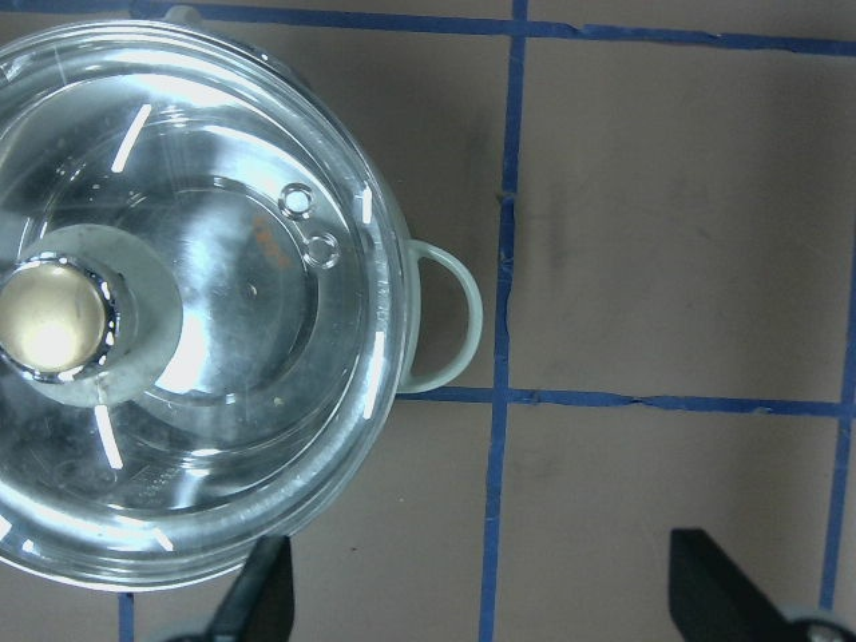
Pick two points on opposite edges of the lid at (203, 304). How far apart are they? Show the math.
True size ≈ 23.9 cm
Opposite edges: (203, 34), (203, 578)
Apparent size = 578 − 34 = 544 px
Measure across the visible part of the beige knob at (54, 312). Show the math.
True size ≈ 3.8 cm
Opposite edges: (54, 262), (54, 373)
Apparent size = 373 − 262 = 111 px
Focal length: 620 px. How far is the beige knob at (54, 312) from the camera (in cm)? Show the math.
Distance from the camera = focal length × true size / apparent size = 620 × 3.8 / 111 = 21.2 cm
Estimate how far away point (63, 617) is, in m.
0.418
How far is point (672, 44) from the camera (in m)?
0.396
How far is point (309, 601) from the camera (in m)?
0.421
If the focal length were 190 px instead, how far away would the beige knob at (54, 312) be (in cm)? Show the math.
Distance from the camera = focal length × true size / apparent size = 190 × 3.8 / 111 = 6.5 cm
